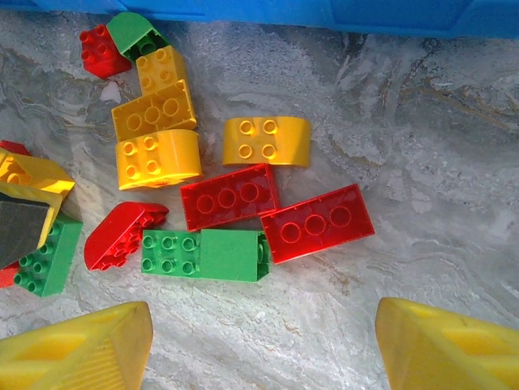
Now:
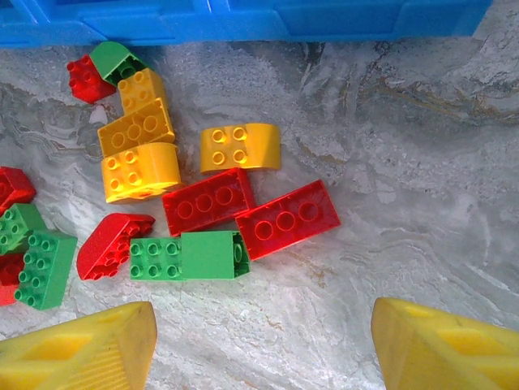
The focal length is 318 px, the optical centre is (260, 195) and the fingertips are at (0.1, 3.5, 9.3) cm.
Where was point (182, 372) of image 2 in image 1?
[190, 370]
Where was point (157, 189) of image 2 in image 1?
[175, 179]
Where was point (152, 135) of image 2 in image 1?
[172, 120]
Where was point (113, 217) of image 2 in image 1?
[127, 206]
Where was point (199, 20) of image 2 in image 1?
out of view
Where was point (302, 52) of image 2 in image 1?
[341, 42]
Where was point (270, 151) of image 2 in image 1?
[301, 148]
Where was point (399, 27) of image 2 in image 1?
[461, 24]
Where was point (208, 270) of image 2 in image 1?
[228, 271]
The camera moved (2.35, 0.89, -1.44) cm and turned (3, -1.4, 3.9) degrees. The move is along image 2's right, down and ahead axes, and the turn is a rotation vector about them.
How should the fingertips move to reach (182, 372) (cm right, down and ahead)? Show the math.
Match in image 1: (190, 370)
Lens distortion: small
Corrected for the turn = (190, 370) rotated by (-3, 1.4, -3.9) degrees = (209, 396)
Parallax in x = 209 - 182 = 27 px
Pixels from centre = 209 - 260 = -51 px
Depth = (focal length × move right - pixels from centre × move ahead) / parallax = (318 × 2.35 - (-51) × (-1.44)) / 27 = (747.3 - 73.44) / 27 = 673.86 / 27 = 25.0 cm
Right of the camera ≈ -6.2 cm
Down from the camera ≈ 14.1 cm
From the fingertips = (right, down, depth) - fingertips = (-6.2, 14.1, 25.0) - (0.1, 3.5, 9.3) = (-6.3, 10.6, 15.7) cm
Between the fingers? no
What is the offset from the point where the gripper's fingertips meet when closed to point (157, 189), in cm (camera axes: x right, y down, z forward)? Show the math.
Match in image 1: (175, 179)
Lens distortion: small
Corrected for the turn = (175, 179) rotated by (-3, 1.4, -3.9) degrees = (183, 201)
Parallax in x = 183 - 157 = 26 px
Pixels from centre = 183 - 260 = -77 px
Depth = (focal length × move right - pixels from centre × move ahead) / parallax = (318 × 2.35 - (-77) × (-1.44)) / 26 = (747.3 - 110.88) / 26 = 636.42 / 26 = 24.5 cm
Right of the camera = (x - centre x) × depth / focal length = (157 - 260) × 24.5 / 318 = -7.9 cm
Down from the camera = (y - centre y) × depth / focal length = (189 - 195) × 24.5 / 318 = -0.5 cm
From the fingertips = (right, down, depth) - fingertips = (-7.9, -0.5, 24.5) - (0.1, 3.5, 9.3) = (-8.0, -4.0, 15.2) cm
Between the fingers? no
